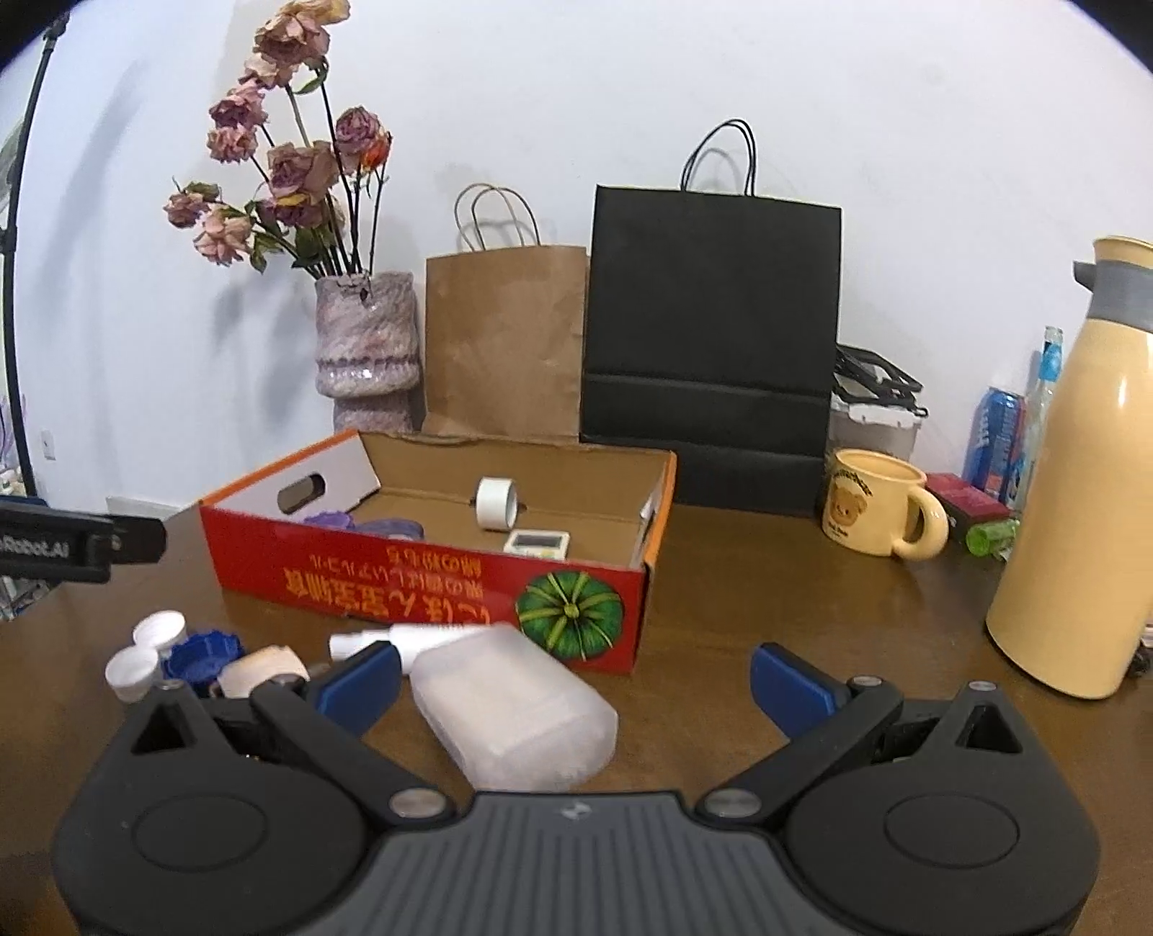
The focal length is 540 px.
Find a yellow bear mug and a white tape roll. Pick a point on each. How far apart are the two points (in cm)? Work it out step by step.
Yellow bear mug: pixel (878, 498), depth ≈ 43.3 cm
White tape roll: pixel (498, 505), depth ≈ 45.0 cm
Gap across the image ≈ 34.1 cm
Depth gap = 45.0 - 43.3 = 1.7 cm
Total distance = √(gap across the image² + depth gap²) = √(34.1² + 1.7²) = 34.1 cm
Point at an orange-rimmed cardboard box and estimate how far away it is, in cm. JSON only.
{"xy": [582, 605], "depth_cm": 28.2}
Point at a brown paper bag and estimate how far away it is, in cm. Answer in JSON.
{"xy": [502, 313], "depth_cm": 57.7}
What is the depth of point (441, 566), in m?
0.29
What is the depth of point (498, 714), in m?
0.21
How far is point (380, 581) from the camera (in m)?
0.31
